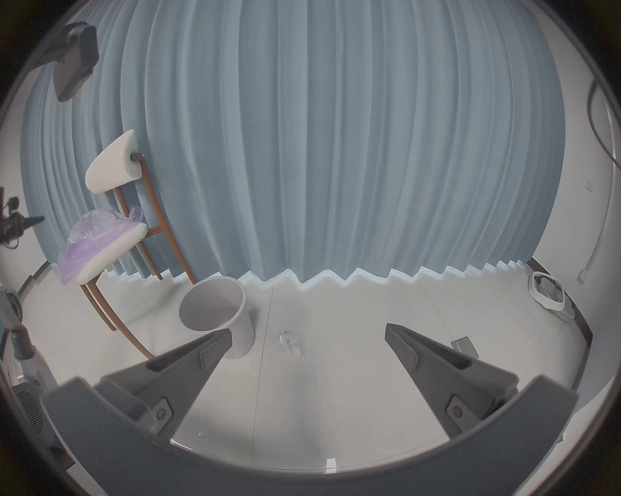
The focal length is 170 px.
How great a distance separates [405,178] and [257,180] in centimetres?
55.0

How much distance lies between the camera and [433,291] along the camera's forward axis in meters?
0.70

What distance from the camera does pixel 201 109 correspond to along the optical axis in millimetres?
401

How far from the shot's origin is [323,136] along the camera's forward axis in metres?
0.49

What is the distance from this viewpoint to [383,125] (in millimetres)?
456

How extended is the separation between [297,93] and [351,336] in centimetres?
83.8

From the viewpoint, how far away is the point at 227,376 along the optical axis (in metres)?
0.44

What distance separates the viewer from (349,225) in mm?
690

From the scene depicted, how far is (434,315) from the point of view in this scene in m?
0.60

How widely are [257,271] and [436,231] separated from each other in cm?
90.5

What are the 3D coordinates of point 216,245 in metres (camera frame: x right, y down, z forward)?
(-0.407, -0.013, 0.670)

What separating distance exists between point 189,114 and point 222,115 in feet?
0.38

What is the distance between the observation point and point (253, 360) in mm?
492

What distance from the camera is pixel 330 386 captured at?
421 millimetres

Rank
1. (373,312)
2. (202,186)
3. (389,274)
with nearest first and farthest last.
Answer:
(202,186), (373,312), (389,274)

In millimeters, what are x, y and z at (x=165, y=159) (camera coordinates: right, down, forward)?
(-565, -350, 477)

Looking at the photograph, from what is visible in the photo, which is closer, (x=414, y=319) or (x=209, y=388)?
(x=209, y=388)

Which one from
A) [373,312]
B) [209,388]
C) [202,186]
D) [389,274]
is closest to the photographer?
[209,388]

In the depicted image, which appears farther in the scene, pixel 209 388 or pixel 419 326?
pixel 419 326

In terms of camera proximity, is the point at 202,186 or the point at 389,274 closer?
the point at 202,186

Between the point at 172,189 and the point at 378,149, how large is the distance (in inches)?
32.09

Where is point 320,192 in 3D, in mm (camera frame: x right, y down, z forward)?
(37, -205, 600)

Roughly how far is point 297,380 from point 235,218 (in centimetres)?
66.4
